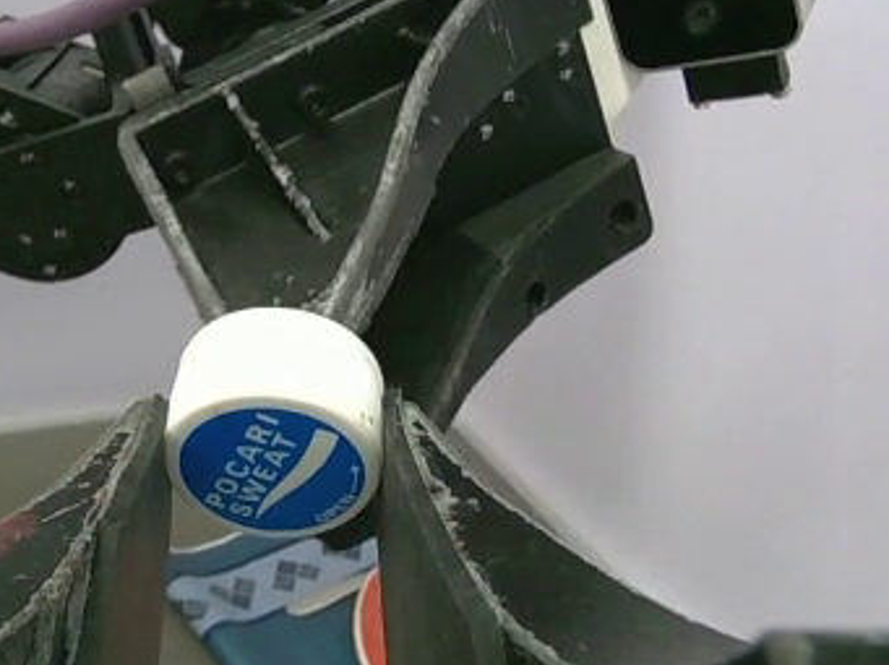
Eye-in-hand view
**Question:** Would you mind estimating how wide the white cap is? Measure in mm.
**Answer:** 27 mm.

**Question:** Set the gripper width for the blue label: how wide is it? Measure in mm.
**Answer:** 21 mm.

